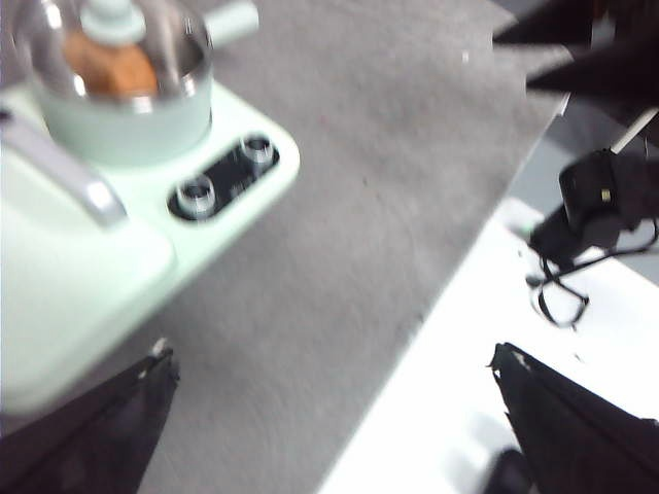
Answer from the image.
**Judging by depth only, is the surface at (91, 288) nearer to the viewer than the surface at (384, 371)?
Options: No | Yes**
Yes

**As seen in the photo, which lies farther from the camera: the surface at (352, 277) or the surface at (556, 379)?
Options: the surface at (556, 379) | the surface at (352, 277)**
the surface at (352, 277)

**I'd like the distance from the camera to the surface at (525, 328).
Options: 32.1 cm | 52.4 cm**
52.4 cm

